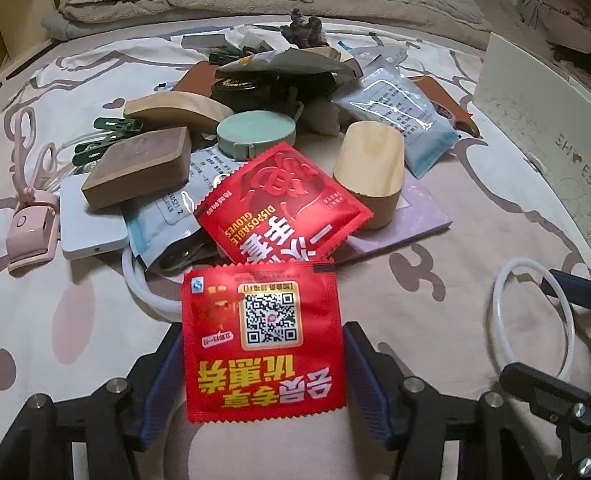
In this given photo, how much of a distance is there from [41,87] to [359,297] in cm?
46.6

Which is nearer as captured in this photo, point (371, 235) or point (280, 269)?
point (280, 269)

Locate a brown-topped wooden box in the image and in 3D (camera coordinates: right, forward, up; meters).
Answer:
(142, 166), at (-0.079, 0.133, 0.040)

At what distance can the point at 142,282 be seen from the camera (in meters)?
0.129

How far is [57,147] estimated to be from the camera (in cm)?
18.4

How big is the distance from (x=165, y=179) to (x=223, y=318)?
0.082 m

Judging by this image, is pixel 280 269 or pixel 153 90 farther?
pixel 153 90

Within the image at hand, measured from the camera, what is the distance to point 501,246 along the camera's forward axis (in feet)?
0.538

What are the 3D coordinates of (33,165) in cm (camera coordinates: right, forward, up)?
(-22.2, 17.0, 7.0)

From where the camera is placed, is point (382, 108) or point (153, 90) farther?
point (153, 90)

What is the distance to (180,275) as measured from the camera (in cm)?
13.6

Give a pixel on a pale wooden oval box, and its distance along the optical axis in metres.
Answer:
(369, 166), 0.154 metres

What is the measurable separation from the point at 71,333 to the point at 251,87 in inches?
7.48

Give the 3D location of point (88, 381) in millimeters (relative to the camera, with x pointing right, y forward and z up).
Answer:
(-88, 92, -61)

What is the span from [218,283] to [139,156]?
9.3 centimetres

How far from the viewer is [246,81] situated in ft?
0.622

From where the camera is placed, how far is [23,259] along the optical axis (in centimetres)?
11.8

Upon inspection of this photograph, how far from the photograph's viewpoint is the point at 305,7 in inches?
23.65

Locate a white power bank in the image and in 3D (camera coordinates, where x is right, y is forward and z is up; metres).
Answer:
[90,223], at (-0.111, 0.131, 0.011)

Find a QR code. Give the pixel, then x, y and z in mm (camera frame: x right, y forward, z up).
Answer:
(263,341), at (-12, 105, -38)

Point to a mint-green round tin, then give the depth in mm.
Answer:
(255, 130), 165 mm

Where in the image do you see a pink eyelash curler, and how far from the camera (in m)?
(31,223), 0.124 m

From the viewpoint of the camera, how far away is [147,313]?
0.120m
